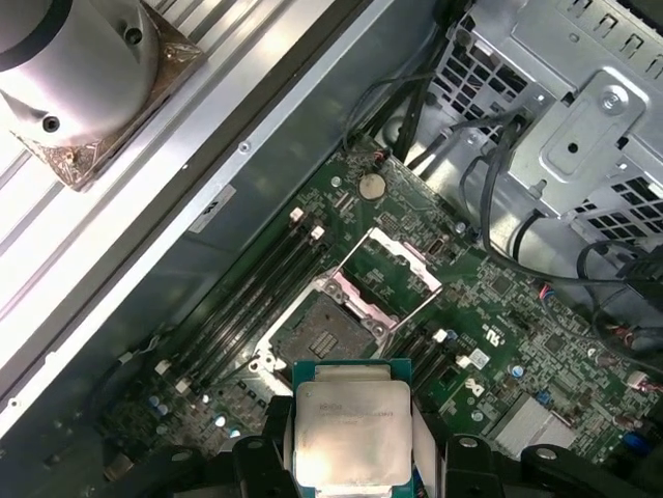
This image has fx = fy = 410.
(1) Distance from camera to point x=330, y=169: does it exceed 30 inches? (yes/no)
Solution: no
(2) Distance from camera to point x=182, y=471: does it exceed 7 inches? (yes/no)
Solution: no
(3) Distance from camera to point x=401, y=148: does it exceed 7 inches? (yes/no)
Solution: yes
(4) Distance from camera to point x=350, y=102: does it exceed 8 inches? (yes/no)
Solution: yes
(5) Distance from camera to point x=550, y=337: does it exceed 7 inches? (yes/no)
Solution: yes
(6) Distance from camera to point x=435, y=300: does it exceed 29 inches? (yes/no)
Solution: no
